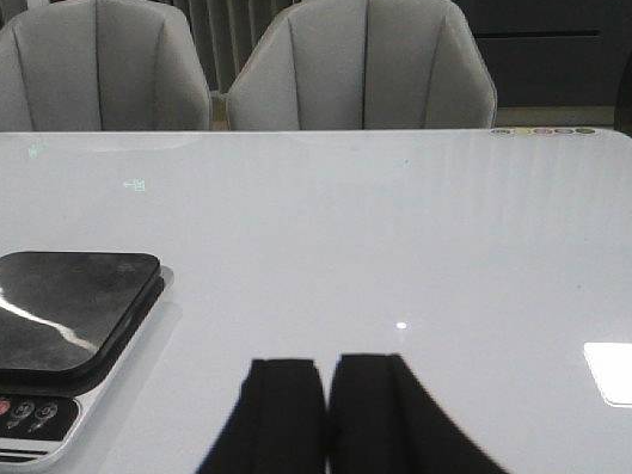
[INFO] the scale at pixel (36, 333) depth: 379 mm
[INFO] farther item, the surface at (146, 375) vs the surface at (224, 201): The surface at (224, 201)
[INFO] sensor-to-surface at (344, 67) distance: 1141 mm
[INFO] direct distance the surface at (344, 67)–the surface at (268, 418): 1107 mm
[INFO] sensor-to-surface at (268, 418) distance: 95 mm
[INFO] Euclidean the surface at (319, 78)–the scale at pixel (36, 333): 864 mm
